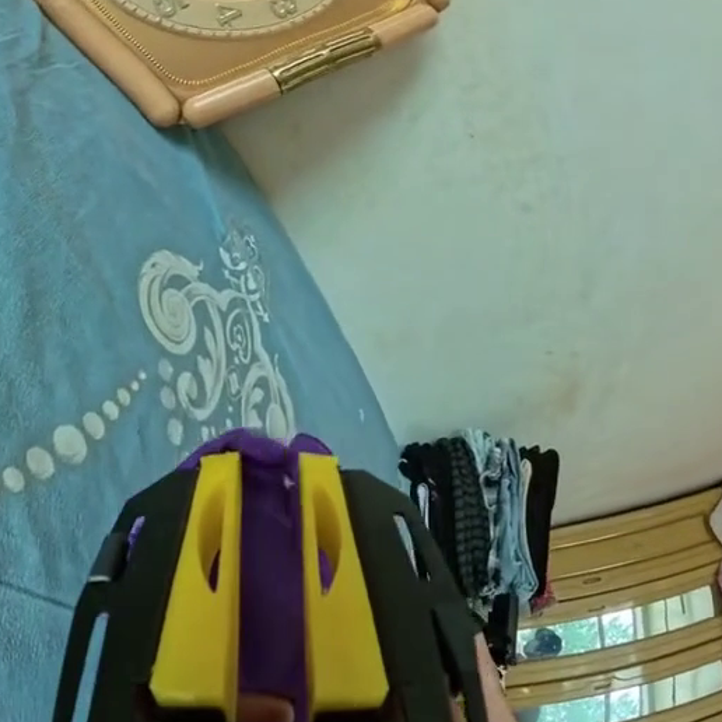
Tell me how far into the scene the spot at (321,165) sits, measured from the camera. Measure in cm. 57.7 centimeters.
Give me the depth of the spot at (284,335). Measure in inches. 19.6 inches.
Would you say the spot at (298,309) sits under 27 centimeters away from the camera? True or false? False.
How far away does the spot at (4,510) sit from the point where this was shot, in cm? 11.3 centimeters.
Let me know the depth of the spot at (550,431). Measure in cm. 120.3 centimeters.
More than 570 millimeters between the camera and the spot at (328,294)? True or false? True.
